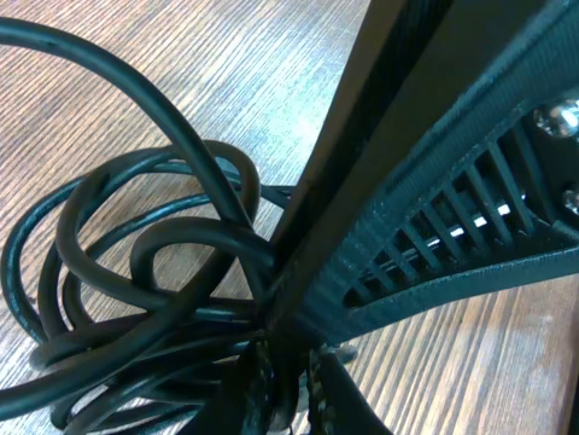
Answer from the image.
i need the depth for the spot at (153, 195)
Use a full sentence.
Along the camera's viewing axis, the spot at (153, 195) is 20.5 cm out.
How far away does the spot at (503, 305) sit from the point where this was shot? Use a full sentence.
The range from the camera to the spot at (503, 305) is 29.0 cm.
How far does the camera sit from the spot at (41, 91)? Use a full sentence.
Along the camera's viewing axis, the spot at (41, 91) is 19.3 cm out.
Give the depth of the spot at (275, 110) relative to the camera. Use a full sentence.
Judging by eye, the spot at (275, 110) is 24.4 cm from the camera.
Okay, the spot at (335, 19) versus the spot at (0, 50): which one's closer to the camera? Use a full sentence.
Measured from the camera, the closer of the spot at (335, 19) and the spot at (0, 50) is the spot at (0, 50).
